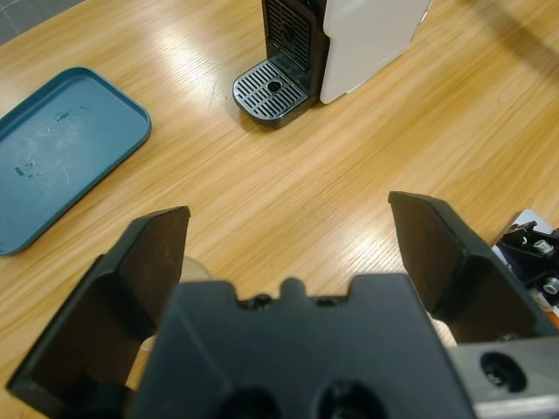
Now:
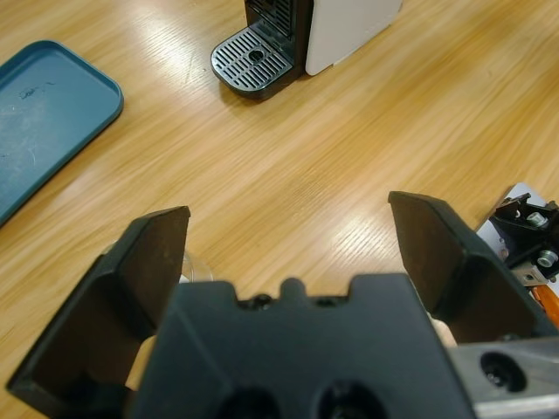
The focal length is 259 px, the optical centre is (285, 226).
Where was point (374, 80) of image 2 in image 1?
[385, 108]
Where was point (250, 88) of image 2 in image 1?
[268, 117]
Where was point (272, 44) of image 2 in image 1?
[290, 76]
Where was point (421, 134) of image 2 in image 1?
[430, 160]
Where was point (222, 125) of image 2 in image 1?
[241, 149]
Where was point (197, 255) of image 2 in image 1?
[215, 272]
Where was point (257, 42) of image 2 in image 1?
[275, 74]
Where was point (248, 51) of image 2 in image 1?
[267, 82]
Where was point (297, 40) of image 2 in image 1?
[313, 73]
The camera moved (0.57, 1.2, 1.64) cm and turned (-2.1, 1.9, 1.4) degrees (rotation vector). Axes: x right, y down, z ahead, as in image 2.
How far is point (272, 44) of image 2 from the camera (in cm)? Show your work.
Match in image 1: (290, 76)
Lens distortion: small
Corrected for the turn = (290, 76) rotated by (2.1, -1.9, -1.4) degrees = (278, 63)
Shift in y = 63 - 44 = 19 px
Pixels from centre = 63 - 226 = -163 px
Depth = (focal length · move down - pixels from centre · move ahead) / shift = (259 · 1.2 - (-163) · 1.64) / 19 = (310.8 - (-267.32)) / 19 = 578.12 / 19 = 30.4 cm
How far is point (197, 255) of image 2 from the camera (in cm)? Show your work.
Match in image 1: (215, 272)
Lens distortion: small
Corrected for the turn = (215, 272) rotated by (2.1, -1.9, -1.4) degrees = (207, 264)
Shift in x = 207 - 197 = 10 px
Pixels from centre = 207 - 285 = -78 px
Depth = (focal length · move right - pixels from centre · move ahead) / shift = (259 · 0.57 - (-78) · 1.64) / 10 = (147.63 - (-127.92)) / 10 = 275.55 / 10 = 27.6 cm
